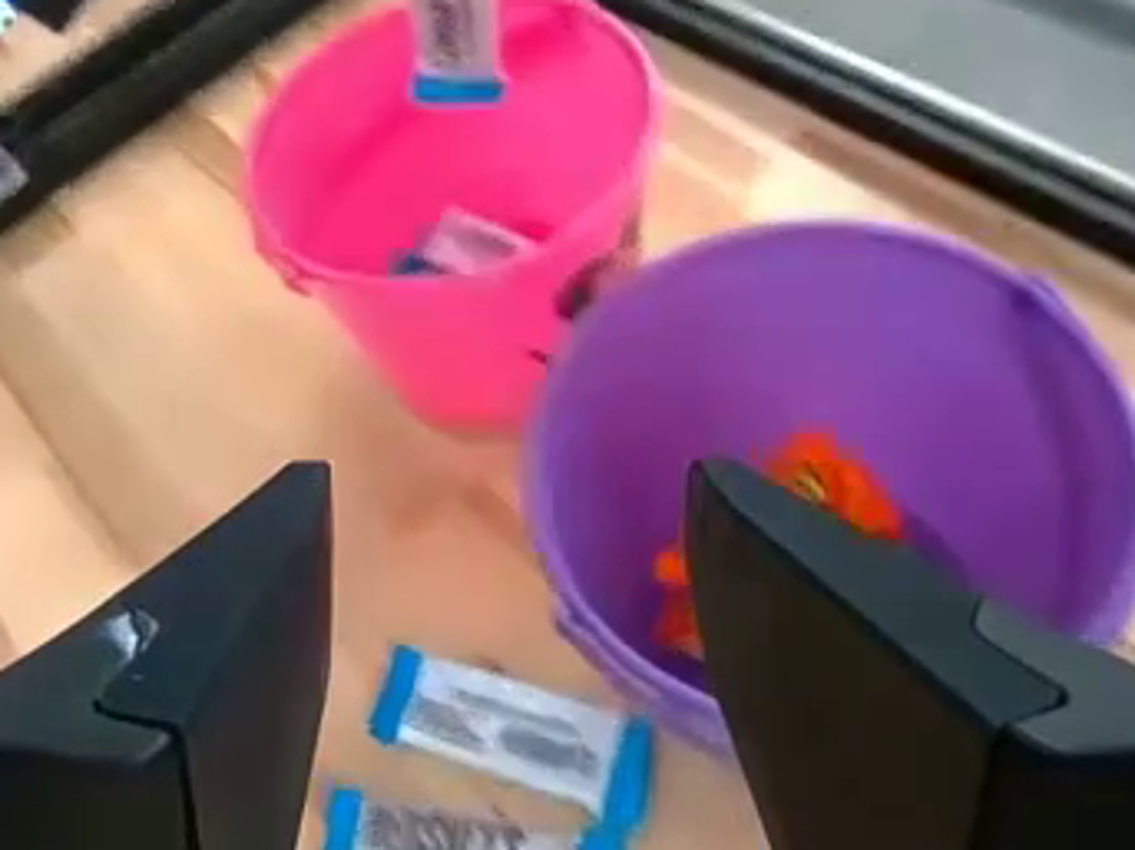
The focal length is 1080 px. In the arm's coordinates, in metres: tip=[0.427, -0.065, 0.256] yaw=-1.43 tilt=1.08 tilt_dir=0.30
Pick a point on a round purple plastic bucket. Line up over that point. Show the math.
Round purple plastic bucket: at (848, 329)
Spot straight below the gripper: below the image
Offset right in the image ≈ 0.067 m
Offset up in the image ≈ 0.155 m
Image right, in the arm's axes = (cos(yaw), sin(yaw)) = (cos(-1.43), sin(-1.43)) = (0.140, -0.990)
Image up, in the arm's axes = (-sin(yaw), cos(yaw)) = (0.990, 0.140)
Move = offset right * image right + offset up * image up = 0.067 * (0.140, -0.990) + 0.155 * (0.990, 0.140) = (0.163, -0.045) m
Goal = tip + move = (0.427, -0.065) + (0.163, -0.045) = (0.590, -0.110) m
Distance to move = sqrt(0.163^2 + (-0.045)^2) = 0.169 m
Already lined up (within 0.02 m)? 0.169 >= 0.02, so no
